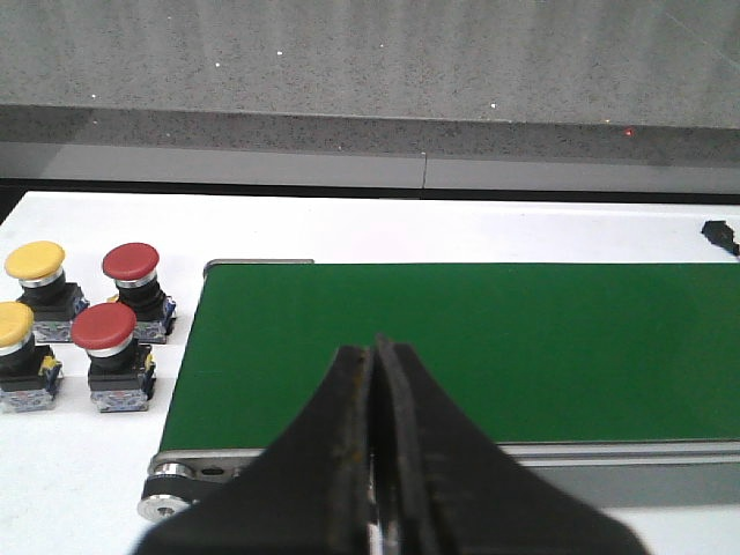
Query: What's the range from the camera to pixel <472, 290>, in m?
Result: 0.400 m
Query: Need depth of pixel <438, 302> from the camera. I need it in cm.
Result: 39.0 cm
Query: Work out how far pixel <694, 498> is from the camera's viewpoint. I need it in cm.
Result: 35.7 cm
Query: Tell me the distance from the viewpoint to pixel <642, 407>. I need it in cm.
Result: 33.0 cm
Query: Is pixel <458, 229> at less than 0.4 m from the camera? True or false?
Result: False
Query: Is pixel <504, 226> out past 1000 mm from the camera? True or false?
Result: False
